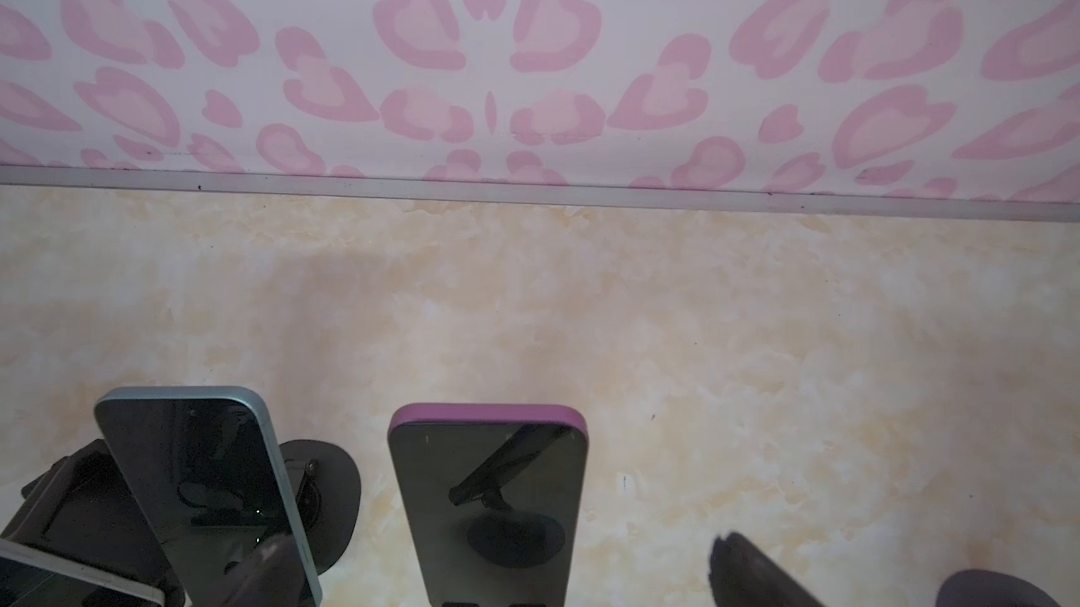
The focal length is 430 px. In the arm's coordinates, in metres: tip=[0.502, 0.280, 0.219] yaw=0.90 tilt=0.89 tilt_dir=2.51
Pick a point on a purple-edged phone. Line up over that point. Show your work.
Purple-edged phone: pixel (490, 465)
Going straight down, the gripper lands at: (508, 542)
Offset right in the picture: about -0.005 m
Offset up in the picture: about 0.024 m
Picture right, in the arm's axes = (cos(yaw), sin(yaw)) = (cos(0.90), sin(0.90)) = (0.622, 0.783)
Picture up, in the arm's axes = (-sin(yaw), cos(yaw)) = (-0.783, 0.622)
Move = offset right * picture right + offset up * picture up = -0.005 * (0.622, 0.783) + 0.024 * (-0.783, 0.622) = (-0.022, 0.011) m
Goal = tip + move = (0.502, 0.280) + (-0.022, 0.011) = (0.480, 0.291) m
Length of the move = sqrt((-0.022)^2 + 0.011^2) = 0.025 m
Lined up already (within 0.02 m)? 0.025 >= 0.02, so no
